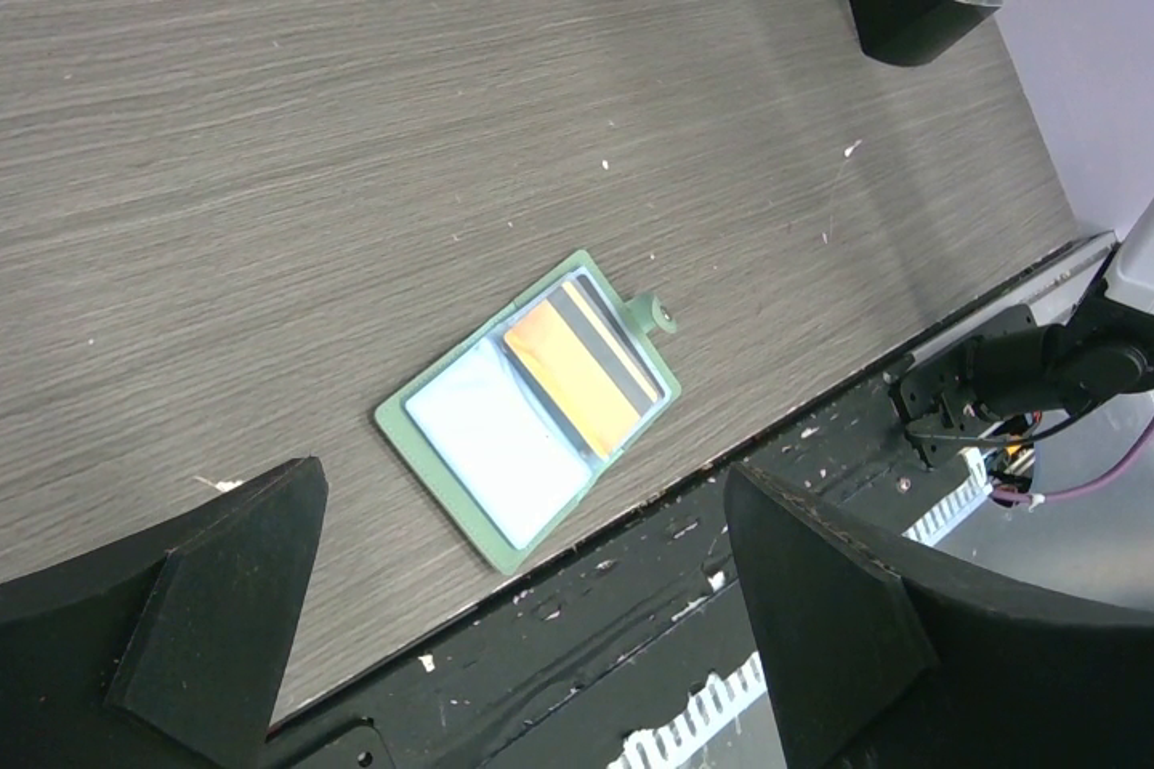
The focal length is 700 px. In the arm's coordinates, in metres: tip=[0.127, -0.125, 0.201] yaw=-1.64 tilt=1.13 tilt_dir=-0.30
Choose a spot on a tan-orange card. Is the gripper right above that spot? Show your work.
Tan-orange card: pixel (572, 378)
Where the gripper would land: (342, 501)
Gap right in the image ≈ 0.117 m
Gap up in the image ≈ 0.067 m
Image right, in the arm's axes = (cos(yaw), sin(yaw)) = (cos(-1.64), sin(-1.64)) = (-0.069, -0.998)
Image up, in the arm's axes = (-sin(yaw), cos(yaw)) = (0.998, -0.069)
Move = gap right × image right + gap up × image up = 0.117 × (-0.069, -0.998) + 0.067 × (0.998, -0.069) = (0.059, -0.121) m
Goal = tip + move = (0.127, -0.125) + (0.059, -0.121) = (0.186, -0.246) m
Length of the move = √(0.059² + (-0.121)²) = 0.135 m
Lined up (within 0.02 m)? 0.135 ≥ 0.02, so no
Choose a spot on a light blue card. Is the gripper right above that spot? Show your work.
Light blue card: pixel (497, 444)
Where the gripper would land: (342, 501)
Gap right in the image ≈ 0.073 m
Gap up in the image ≈ 0.029 m
Image right, in the arm's axes = (cos(yaw), sin(yaw)) = (cos(-1.64), sin(-1.64)) = (-0.069, -0.998)
Image up, in the arm's axes = (-sin(yaw), cos(yaw)) = (0.998, -0.069)
Move = gap right × image right + gap up × image up = 0.073 × (-0.069, -0.998) + 0.029 × (0.998, -0.069) = (0.024, -0.075) m
Goal = tip + move = (0.127, -0.125) + (0.024, -0.075) = (0.151, -0.200) m
Length of the move = √(0.024² + (-0.075)²) = 0.079 m
Lined up (within 0.02 m)? 0.079 ≥ 0.02, so no
